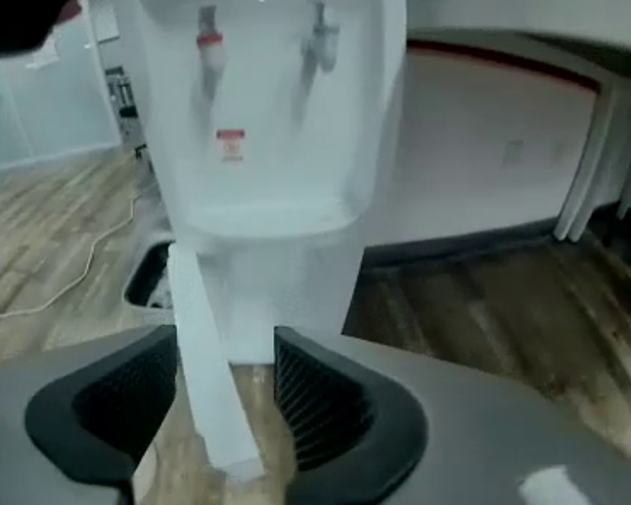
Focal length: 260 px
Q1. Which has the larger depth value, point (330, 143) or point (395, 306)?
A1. point (395, 306)

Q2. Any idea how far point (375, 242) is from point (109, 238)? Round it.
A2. roughly 109 centimetres

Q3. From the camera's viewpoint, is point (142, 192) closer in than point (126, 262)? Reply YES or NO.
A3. NO

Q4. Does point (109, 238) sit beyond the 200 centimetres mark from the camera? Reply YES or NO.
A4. NO

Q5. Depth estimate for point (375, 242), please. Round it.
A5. roughly 83 centimetres

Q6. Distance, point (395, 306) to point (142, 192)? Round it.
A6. roughly 140 centimetres

